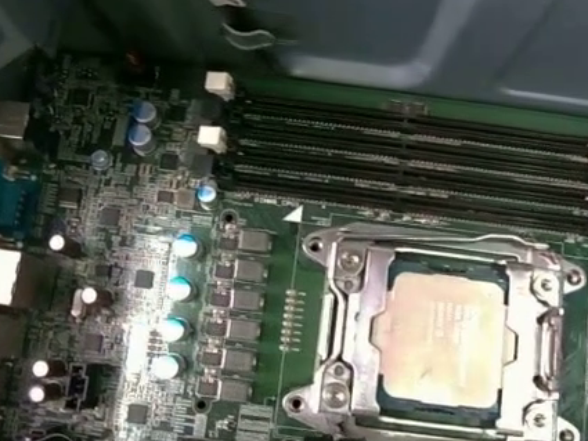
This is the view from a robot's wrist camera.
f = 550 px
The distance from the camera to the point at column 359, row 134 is 204 mm.
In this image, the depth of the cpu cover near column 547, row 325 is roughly 186 mm.
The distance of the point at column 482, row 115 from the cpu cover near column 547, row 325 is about 81 mm.
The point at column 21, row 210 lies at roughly 194 mm from the camera.
